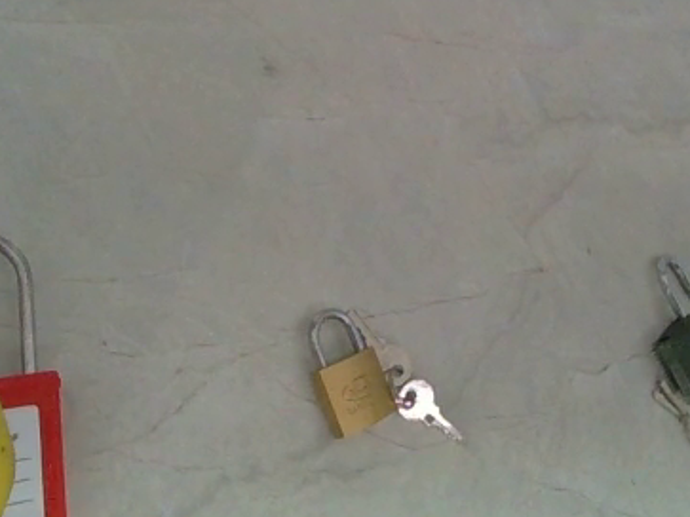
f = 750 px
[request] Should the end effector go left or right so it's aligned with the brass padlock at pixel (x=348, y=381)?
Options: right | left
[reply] left
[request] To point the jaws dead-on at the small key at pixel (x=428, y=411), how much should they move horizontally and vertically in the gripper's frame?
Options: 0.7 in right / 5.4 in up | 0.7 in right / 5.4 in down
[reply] 0.7 in right / 5.4 in down
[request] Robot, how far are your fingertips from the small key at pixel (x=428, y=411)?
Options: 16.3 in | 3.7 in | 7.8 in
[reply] 7.8 in
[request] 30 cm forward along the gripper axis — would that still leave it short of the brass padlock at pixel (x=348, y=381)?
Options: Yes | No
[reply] No
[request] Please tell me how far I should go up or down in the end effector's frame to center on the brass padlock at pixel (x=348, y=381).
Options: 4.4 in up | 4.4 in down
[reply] 4.4 in down
